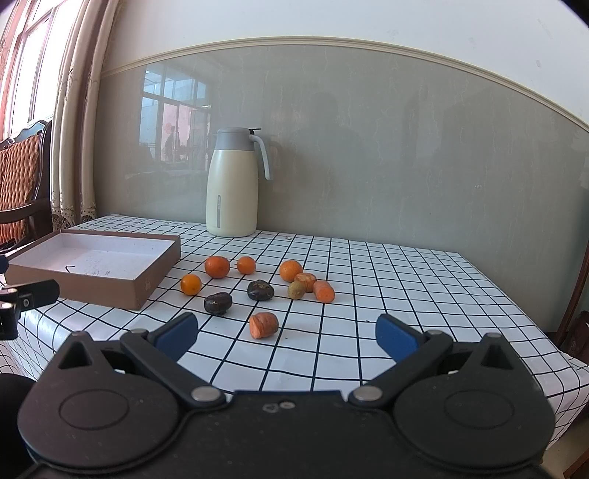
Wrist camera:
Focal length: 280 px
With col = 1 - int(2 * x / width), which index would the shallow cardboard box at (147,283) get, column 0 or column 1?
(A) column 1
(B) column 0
(A) column 1
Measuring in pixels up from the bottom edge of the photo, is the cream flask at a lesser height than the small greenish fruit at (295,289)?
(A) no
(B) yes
(A) no
